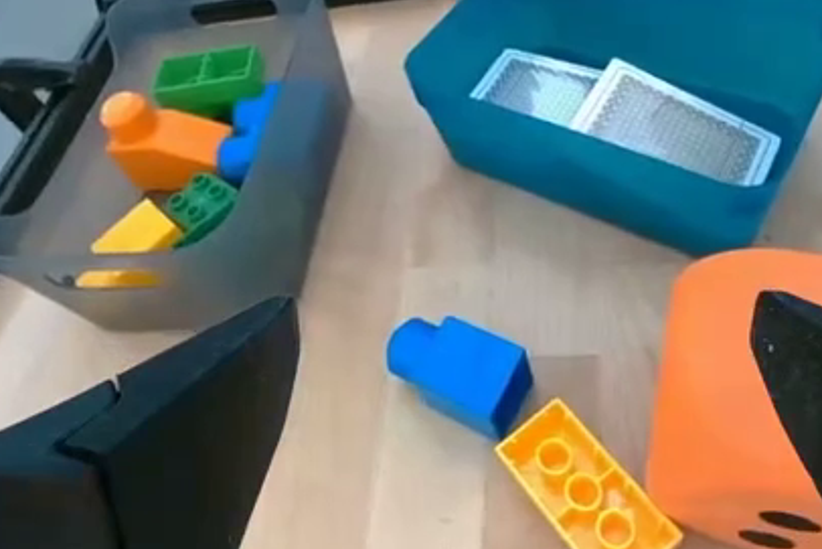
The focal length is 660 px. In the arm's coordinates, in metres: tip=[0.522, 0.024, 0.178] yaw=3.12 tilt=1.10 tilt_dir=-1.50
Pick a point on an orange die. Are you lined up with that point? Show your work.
Orange die: at (715, 387)
Going straight down, the gripper lands: below the image
Offset right in the image ~ 0.047 m
Offset up in the image ~ 0.029 m
Image right, in the arm's axes = (cos(yaw), sin(yaw)) = (cos(3.12), sin(3.12)) = (-1.000, 0.022)
Image up, in the arm's axes = (-sin(yaw), cos(yaw)) = (-0.022, -1.000)
Move = offset right * image right + offset up * image up = 0.047 * (-1.000, 0.022) + 0.029 * (-0.022, -1.000) = (-0.048, -0.028) m
Target = tip + move = (0.522, 0.024) + (-0.048, -0.028) = (0.474, -0.004) m
Distance to move = sqrt((-0.048)**2 + (-0.028)**2) = 0.056 m
Lined up (within 0.02 m)? 0.056 >= 0.02, so no
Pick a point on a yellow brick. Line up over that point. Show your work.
Yellow brick: at (588, 479)
Going straight down, the gripper lands: below the image
Offset right in the image ~ 0.007 m
Offset up in the image ~ 0.025 m
Image right, in the arm's axes = (cos(yaw), sin(yaw)) = (cos(3.12), sin(3.12)) = (-1.000, 0.022)
Image up, in the arm's axes = (-sin(yaw), cos(yaw)) = (-0.022, -1.000)
Move = offset right * image right + offset up * image up = 0.007 * (-1.000, 0.022) + 0.025 * (-0.022, -1.000) = (-0.008, -0.025) m
Target = tip + move = (0.522, 0.024) + (-0.008, -0.025) = (0.514, -0.001) m
Distance to move = sqrt((-0.008)**2 + (-0.025)**2) = 0.026 m
Lined up already (within 0.02 m)? 0.026 >= 0.02, so no
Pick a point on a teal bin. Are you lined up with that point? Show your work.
Teal bin: at (638, 94)
Going straight down, the gripper lands: below the image
Offset right in the image ~ 0.056 m
Offset up in the image ~ 0.197 m
Image right, in the arm's axes = (cos(yaw), sin(yaw)) = (cos(3.12), sin(3.12)) = (-1.000, 0.022)
Image up, in the arm's axes = (-sin(yaw), cos(yaw)) = (-0.022, -1.000)
Move = offset right * image right + offset up * image up = 0.056 * (-1.000, 0.022) + 0.197 * (-0.022, -1.000) = (-0.060, -0.196) m
Target = tip + move = (0.522, 0.024) + (-0.060, -0.196) = (0.462, -0.172) m
Distance to move = sqrt((-0.060)**2 + (-0.196)**2) = 0.205 m
Lined up (within 0.02 m)? 0.205 >= 0.02, so no
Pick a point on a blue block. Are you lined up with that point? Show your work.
Blue block: at (456, 375)
Going straight down, the gripper lands: below the image
Offset right in the image ~ -0.038 m
Offset up in the image ~ 0.064 m
Image right, in the arm's axes = (cos(yaw), sin(yaw)) = (cos(3.12), sin(3.12)) = (-1.000, 0.022)
Image up, in the arm's axes = (-sin(yaw), cos(yaw)) = (-0.022, -1.000)
Move = offset right * image right + offset up * image up = -0.038 * (-1.000, 0.022) + 0.064 * (-0.022, -1.000) = (0.037, -0.065) m
Target = tip + move = (0.522, 0.024) + (0.037, -0.065) = (0.559, -0.041) m
Distance to move = sqrt(0.037**2 + (-0.065)**2) = 0.075 m
Lined up (within 0.02 m)? 0.075 >= 0.02, so no
